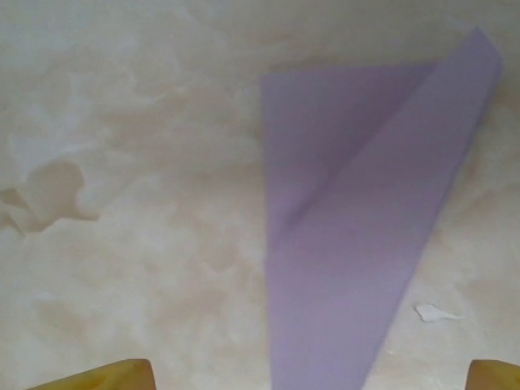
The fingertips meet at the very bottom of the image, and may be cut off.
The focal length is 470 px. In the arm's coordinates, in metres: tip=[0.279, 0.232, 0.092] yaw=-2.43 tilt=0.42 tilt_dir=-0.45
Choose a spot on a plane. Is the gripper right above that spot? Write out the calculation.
Plane: at (356, 250)
Where the gripper would land: (349, 285)
Error right in the picture ≈ 0.003 m
Error up in the picture ≈ 0.014 m
Picture right, in the arm's axes = (cos(yaw), sin(yaw)) = (cos(-2.43), sin(-2.43)) = (-0.757, -0.653)
Picture up, in the arm's axes = (-sin(yaw), cos(yaw)) = (0.653, -0.757)
Move = error right · picture right + error up · picture up = 0.003 · (-0.757, -0.653) + 0.014 · (0.653, -0.757) = (0.007, -0.013) m
New position = tip + move = (0.279, 0.232) + (0.007, -0.013) = (0.286, 0.219) m
Length of the move = √(0.007² + (-0.013)²) = 0.015 m
Lined up (within 0.02 m)? 0.015 < 0.02, so yes
